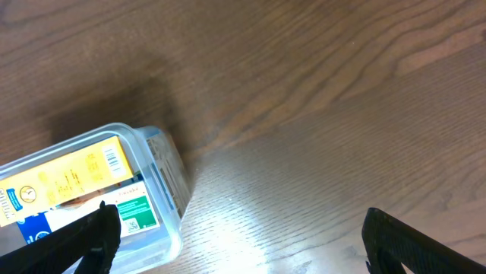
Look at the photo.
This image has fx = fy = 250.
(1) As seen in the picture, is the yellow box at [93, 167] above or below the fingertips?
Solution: Above.
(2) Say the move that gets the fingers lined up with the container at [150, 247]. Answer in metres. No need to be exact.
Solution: Left by 0.09 m and down by 0.14 m.
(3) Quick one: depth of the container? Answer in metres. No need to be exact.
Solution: Around 0.26 m.
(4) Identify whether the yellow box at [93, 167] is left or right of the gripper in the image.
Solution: Left.
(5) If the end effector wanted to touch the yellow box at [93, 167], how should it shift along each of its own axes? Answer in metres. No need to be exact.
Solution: Left by 0.13 m, down by 0.04 m and forward by 0.11 m.
